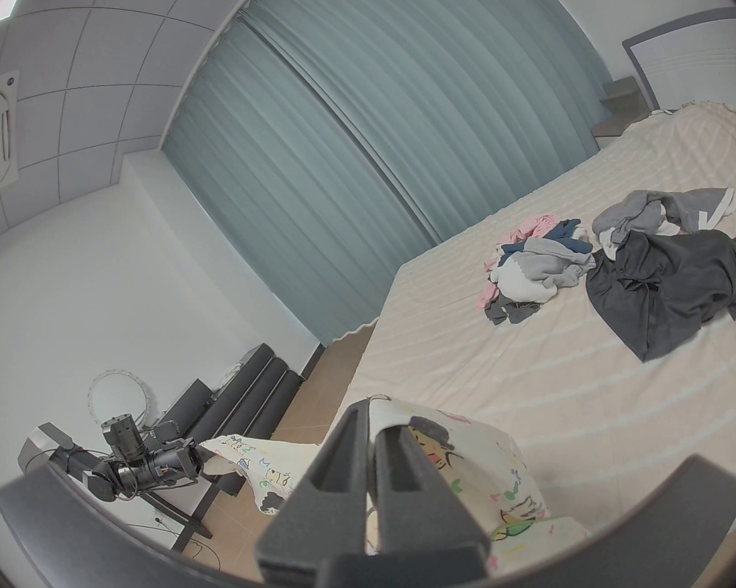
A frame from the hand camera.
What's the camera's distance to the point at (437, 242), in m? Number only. 1.62
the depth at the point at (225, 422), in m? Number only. 1.49
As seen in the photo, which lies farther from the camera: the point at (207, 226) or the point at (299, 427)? point at (207, 226)
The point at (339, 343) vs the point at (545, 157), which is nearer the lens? point at (545, 157)
